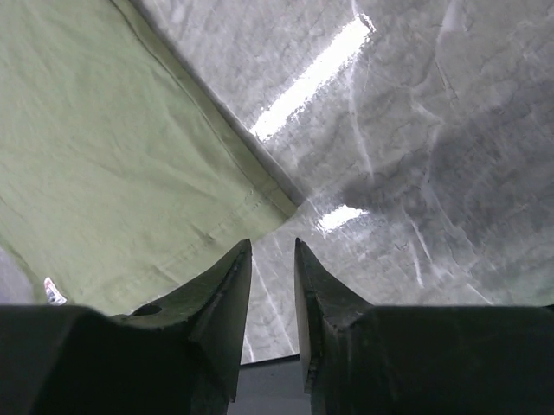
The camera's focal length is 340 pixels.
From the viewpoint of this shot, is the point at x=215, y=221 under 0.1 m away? No.
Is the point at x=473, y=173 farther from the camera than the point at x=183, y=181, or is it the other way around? The point at x=183, y=181.
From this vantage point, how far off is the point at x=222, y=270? 0.107 m.
